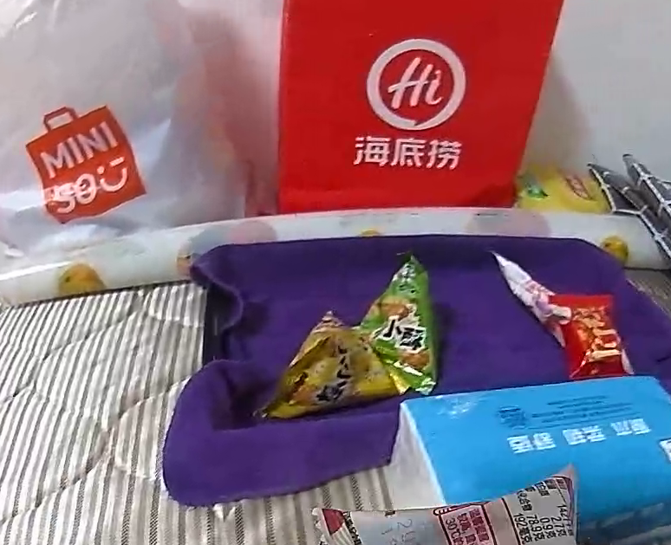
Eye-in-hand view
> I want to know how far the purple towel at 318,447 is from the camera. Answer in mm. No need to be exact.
Approx. 257 mm.
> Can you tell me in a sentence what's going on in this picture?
Several small snack packets lie on and around a purple cloth on a striped quilted surface, with a blue package in front and shopping bags and a long printed roll behind.
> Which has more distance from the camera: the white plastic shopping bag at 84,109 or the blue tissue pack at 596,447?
The white plastic shopping bag.
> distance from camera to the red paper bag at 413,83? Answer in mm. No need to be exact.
Approx. 450 mm.
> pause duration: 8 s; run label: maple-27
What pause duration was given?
The pause duration given is 8 s.
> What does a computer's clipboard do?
It temporarily holds text or other data you copy or cut so that you can paste it somewhere else.
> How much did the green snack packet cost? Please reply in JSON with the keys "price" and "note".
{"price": null, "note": "The photo doesn't show what the green snack packet cost, so I can't tell."}
